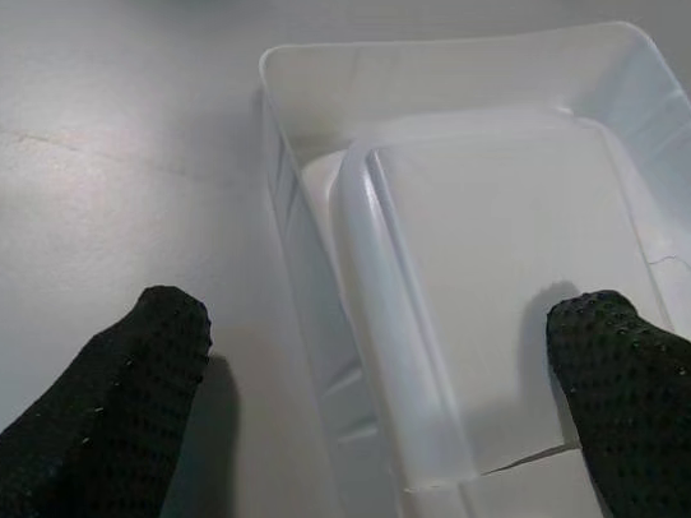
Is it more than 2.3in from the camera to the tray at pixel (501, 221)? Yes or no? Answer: Yes.
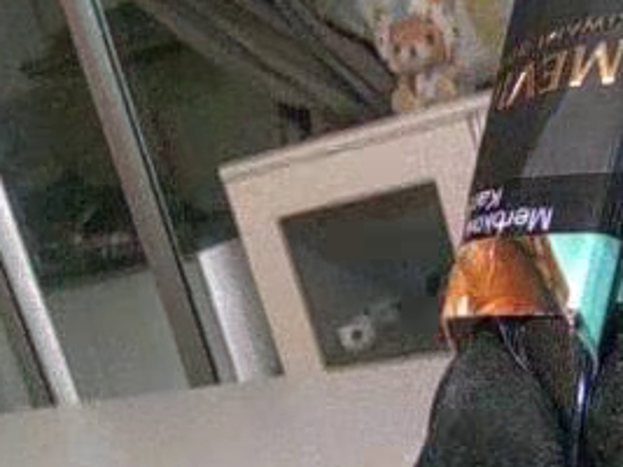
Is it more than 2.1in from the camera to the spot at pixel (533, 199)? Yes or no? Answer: Yes.
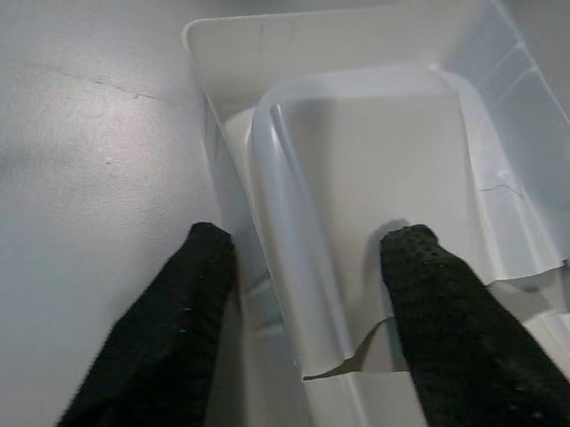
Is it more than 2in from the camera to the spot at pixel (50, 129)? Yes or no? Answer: Yes.
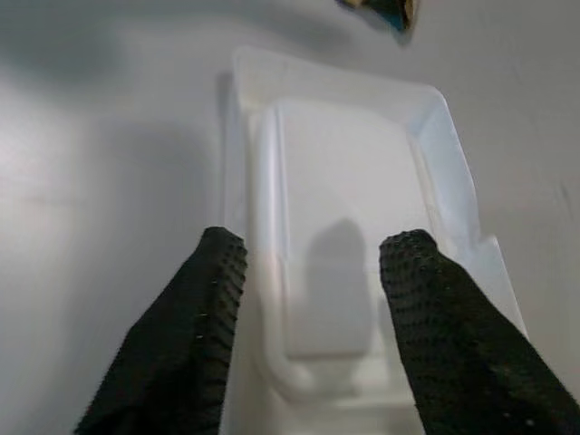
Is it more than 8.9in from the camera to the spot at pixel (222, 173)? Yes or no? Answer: No.
